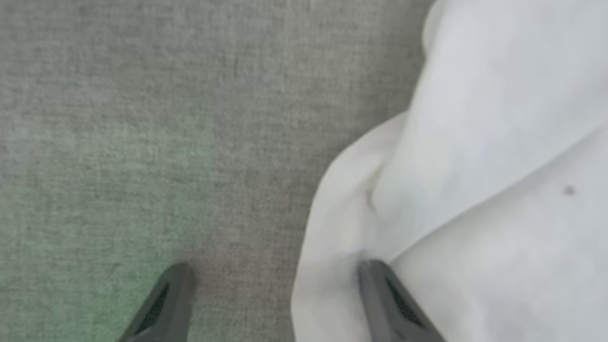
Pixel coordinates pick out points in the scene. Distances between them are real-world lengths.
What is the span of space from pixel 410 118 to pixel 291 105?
0.026m

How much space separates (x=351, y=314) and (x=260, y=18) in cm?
7.1

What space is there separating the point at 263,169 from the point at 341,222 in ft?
0.071

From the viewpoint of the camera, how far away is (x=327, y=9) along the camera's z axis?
0.330 feet

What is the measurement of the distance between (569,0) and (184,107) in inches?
3.60

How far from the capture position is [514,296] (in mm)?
99

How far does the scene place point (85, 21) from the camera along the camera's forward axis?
0.094m

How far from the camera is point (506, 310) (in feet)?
0.322

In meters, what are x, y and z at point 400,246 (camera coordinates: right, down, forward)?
(0.022, 0.017, 0.097)

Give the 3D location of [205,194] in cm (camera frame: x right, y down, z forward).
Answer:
(-2.2, 0.5, 9.5)

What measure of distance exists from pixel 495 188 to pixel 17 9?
115 mm

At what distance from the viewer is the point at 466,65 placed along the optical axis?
97 mm

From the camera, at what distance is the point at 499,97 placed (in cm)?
9.9

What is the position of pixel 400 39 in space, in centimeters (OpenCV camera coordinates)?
(2.3, -3.1, 10.2)

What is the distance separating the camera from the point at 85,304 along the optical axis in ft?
0.300

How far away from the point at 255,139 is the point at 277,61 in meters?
0.018

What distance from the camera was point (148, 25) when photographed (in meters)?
0.095

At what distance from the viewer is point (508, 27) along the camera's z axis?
9.9cm
